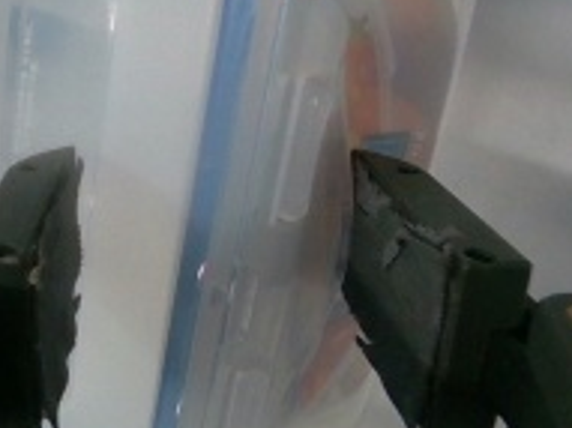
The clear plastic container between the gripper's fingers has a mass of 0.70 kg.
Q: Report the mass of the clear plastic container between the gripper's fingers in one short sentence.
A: The clear plastic container has a mass of 0.70 kg.
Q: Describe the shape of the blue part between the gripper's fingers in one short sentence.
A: It is a long, narrow, straight strip.
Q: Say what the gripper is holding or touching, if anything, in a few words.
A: A clear plastic container
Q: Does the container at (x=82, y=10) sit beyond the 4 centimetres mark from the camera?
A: Yep.
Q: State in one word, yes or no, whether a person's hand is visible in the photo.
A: No
